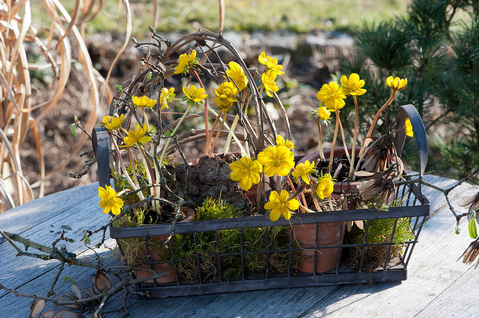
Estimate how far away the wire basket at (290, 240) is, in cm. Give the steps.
Opposite edges: (125, 260), (429, 214)
Physical size ≈ 37.0 cm
Size in the image = sqrt((429 - 125)^2 + (260 - 214)^2) = 307 px
Focal length ≈ 1130 px
Depth = focal length * physical size / size in the image = 1130 * 37.0 / 307 = 136.2 cm
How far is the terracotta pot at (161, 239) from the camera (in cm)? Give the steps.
Opposite edges: (183, 207), (161, 283)
Physical size ≈ 9.6 cm
Size in the image = sqrt((183 - 161)^2 + (283 - 207)^2) = 79 px
Depth = focal length * physical size / size in the image = 1130 * 9.6 / 79 = 137.3 cm
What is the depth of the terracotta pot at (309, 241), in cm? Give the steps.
Opposite edges: (293, 236), (343, 236)
Physical size ≈ 6.0 cm
Size in the image = 343 - 293 = 50 px
Depth = focal length * physical size / size in the image = 1130 * 6.0 / 50 = 135.6 cm
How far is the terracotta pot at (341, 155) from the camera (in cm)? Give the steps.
Opposite edges: (297, 162), (403, 168)
Physical size ≈ 13.6 cm
Size in the image = sqrt((403 - 297)^2 + (168 - 162)^2) = 106 px
Depth = focal length * physical size / size in the image = 1130 * 13.6 / 106 = 145.0 cm
